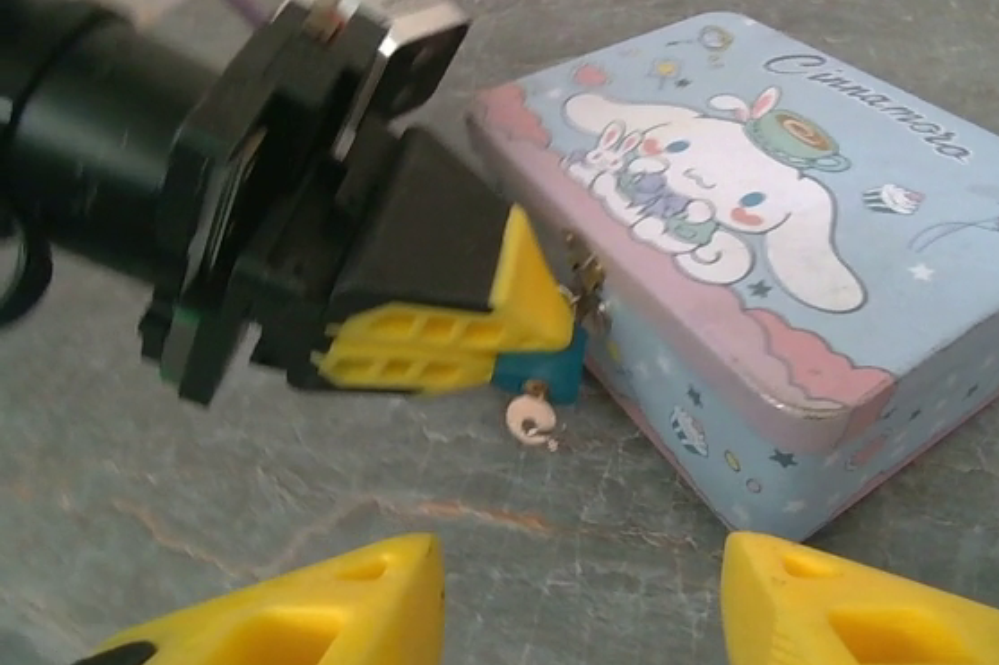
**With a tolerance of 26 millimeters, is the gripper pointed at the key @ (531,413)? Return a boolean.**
false

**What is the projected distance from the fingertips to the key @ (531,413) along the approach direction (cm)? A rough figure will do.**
9 centimeters from the fingertips.

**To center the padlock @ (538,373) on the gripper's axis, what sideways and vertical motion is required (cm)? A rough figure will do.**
You'd move 1 centimeter to the left and 3 centimeters down.

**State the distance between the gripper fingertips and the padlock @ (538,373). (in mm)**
About 103 millimeters straight-line.

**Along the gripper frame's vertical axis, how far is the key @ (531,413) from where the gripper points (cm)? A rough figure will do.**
The gripper's vertical error to the key @ (531,413), expressed in its own frame, is 4 centimeters down.

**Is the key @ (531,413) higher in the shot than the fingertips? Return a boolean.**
True.

